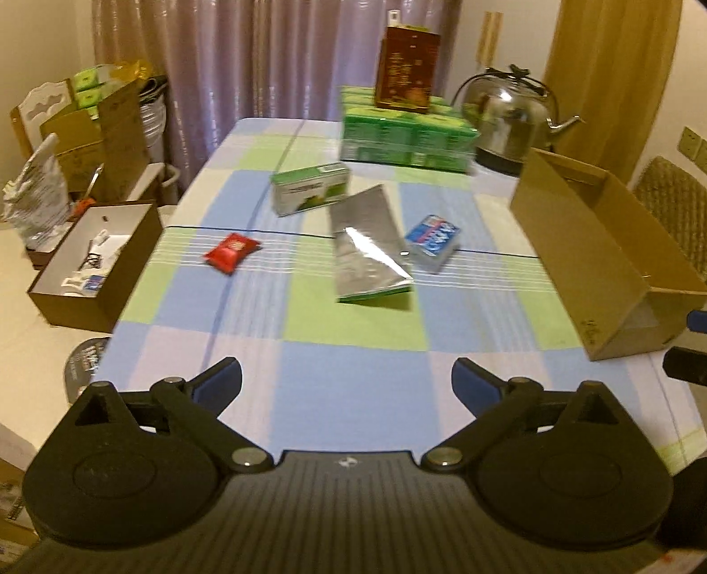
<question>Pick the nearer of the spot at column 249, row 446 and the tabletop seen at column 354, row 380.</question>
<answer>the spot at column 249, row 446</answer>
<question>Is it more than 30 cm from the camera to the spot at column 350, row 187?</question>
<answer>yes</answer>
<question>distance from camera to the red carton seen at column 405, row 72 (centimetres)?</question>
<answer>50.3 cm</answer>
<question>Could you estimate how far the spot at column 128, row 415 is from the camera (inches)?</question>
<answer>2.6 in</answer>
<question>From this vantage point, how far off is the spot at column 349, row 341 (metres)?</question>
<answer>0.320 m</answer>
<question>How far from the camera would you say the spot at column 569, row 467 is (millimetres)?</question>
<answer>49 mm</answer>
